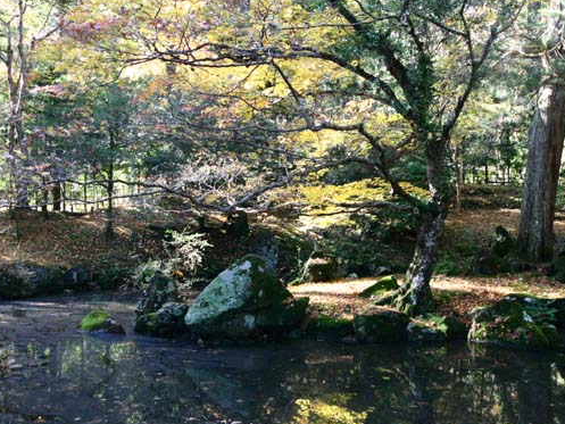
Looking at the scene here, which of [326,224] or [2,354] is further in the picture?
[326,224]

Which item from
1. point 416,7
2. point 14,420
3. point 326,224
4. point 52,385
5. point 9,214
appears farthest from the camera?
point 9,214

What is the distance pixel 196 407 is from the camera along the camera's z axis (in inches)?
245

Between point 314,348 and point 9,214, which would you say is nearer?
point 314,348

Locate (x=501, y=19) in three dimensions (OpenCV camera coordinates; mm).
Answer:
(3746, -3280, 9391)

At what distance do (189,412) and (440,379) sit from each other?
3293 millimetres

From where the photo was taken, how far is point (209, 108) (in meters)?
11.3

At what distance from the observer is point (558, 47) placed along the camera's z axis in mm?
11604

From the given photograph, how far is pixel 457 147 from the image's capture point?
17.9 metres

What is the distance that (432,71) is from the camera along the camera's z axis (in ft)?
33.1

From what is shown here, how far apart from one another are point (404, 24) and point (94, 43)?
15.7 feet

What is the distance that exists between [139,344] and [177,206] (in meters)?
8.98

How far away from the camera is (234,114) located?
36.8 feet

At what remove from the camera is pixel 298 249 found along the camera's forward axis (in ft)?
56.3

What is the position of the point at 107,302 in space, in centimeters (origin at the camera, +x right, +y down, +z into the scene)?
(-405, 211, 1329)

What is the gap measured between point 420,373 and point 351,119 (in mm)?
5084

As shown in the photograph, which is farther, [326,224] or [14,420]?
[326,224]

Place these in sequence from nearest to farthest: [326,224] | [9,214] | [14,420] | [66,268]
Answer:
[14,420] → [326,224] → [66,268] → [9,214]

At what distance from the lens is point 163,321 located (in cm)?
992

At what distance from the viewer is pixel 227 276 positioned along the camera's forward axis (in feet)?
32.5

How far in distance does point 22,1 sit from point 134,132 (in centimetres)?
502

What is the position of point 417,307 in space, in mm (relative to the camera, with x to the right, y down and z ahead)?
(2481, 1750, 10151)

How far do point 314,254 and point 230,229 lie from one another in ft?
15.2
